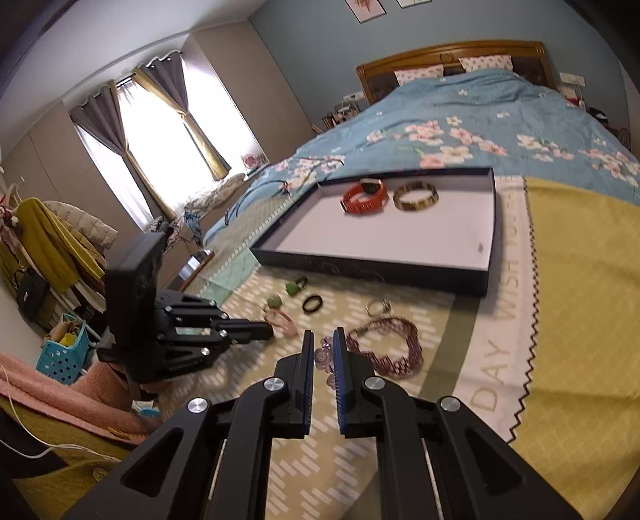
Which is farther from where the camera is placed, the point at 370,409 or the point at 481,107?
the point at 481,107

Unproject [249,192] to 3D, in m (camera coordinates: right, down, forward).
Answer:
(-0.333, -0.396, 1.066)

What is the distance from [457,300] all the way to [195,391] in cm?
28.1

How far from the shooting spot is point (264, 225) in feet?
1.532

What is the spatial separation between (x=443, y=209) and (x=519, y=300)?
156mm

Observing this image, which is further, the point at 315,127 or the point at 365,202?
the point at 315,127

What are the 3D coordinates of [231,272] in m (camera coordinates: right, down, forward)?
(-0.146, -0.008, 0.384)

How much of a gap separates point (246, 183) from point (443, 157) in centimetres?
219.5

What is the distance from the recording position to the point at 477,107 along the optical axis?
784mm

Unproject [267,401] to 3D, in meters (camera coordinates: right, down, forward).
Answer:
(-0.017, 0.040, 0.071)

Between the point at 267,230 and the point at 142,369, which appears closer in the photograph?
the point at 142,369

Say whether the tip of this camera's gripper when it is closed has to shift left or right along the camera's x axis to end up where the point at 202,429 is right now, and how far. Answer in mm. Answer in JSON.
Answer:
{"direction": "left", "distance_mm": 36}

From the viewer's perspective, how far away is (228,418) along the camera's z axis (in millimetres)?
68

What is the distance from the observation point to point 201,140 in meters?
2.093

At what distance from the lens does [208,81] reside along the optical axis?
179.9cm

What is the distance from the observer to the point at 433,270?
179mm

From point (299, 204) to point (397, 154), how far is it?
1.117 ft

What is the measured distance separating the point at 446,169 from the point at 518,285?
0.194 m

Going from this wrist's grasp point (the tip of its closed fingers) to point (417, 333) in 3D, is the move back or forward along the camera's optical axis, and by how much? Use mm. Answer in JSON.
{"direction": "forward", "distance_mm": 48}

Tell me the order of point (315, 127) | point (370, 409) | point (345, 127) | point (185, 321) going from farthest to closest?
point (315, 127), point (345, 127), point (185, 321), point (370, 409)

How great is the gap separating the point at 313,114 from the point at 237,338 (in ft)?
10.082

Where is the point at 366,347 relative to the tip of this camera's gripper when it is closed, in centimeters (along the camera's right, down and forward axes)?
(3.5, 2.0, 6.0)

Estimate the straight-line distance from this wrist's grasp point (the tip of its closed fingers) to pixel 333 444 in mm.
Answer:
81

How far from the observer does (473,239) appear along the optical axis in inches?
8.40

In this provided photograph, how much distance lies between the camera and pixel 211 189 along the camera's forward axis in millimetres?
2168

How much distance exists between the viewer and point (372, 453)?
12.7 centimetres

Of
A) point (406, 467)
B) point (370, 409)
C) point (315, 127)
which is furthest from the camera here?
point (315, 127)
